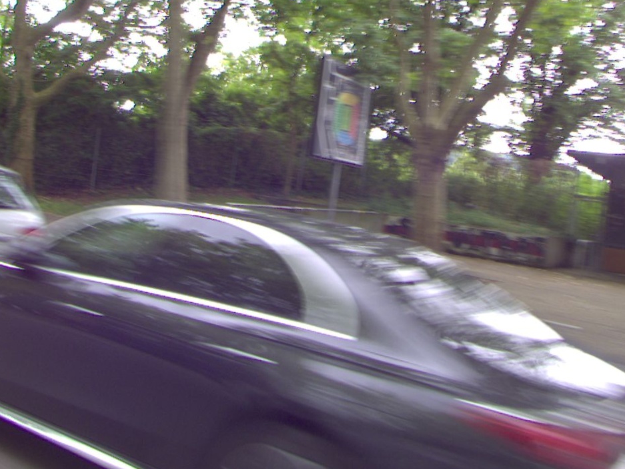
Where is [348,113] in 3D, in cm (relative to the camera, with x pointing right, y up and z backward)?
(107, 350, -1948)

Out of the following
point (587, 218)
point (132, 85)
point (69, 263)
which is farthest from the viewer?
point (132, 85)

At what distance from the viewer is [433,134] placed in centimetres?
1324

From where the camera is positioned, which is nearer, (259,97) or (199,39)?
(199,39)

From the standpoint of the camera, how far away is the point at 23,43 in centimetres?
2105

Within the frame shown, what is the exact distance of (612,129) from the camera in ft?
71.3

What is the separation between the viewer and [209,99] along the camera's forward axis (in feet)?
93.1

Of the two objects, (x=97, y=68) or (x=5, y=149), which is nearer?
(x=97, y=68)

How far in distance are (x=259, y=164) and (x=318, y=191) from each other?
2401mm

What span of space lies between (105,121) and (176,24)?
1795 cm

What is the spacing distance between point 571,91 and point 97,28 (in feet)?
60.2

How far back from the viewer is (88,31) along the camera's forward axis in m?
23.7

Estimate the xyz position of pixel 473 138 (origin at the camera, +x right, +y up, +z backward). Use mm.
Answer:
(7763, 4465, -31423)

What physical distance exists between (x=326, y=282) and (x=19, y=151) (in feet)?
69.4

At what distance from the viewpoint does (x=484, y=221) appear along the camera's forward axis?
1939cm

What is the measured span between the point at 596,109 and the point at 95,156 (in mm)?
18392

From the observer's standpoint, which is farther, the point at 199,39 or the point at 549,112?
the point at 549,112

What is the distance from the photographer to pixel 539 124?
25.5 metres

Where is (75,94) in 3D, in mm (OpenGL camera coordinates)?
(-9219, 5255, -25668)

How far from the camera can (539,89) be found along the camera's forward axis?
2603 centimetres

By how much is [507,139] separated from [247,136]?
11.6 m

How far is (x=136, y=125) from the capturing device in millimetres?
28682

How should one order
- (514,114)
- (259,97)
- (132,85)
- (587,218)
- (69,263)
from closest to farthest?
(69,263) < (587,218) < (132,85) < (259,97) < (514,114)
